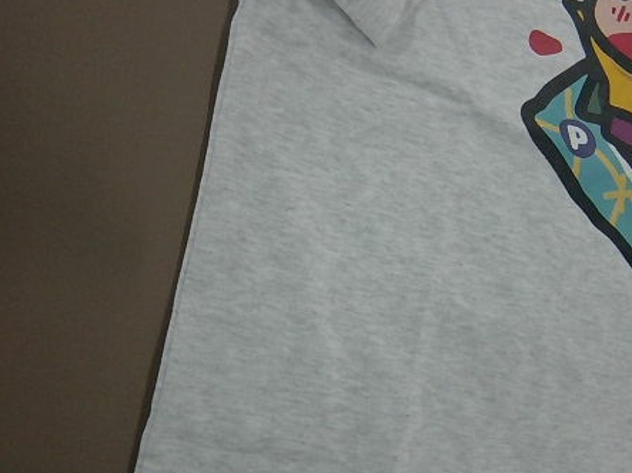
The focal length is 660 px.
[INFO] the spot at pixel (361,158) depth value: 32.8 cm
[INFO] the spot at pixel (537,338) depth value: 34.8 cm
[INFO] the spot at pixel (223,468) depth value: 29.0 cm
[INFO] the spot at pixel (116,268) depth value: 28.8 cm
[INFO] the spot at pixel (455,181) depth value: 34.7 cm
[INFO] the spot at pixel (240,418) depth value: 29.3 cm
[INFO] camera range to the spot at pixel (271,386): 29.8 cm
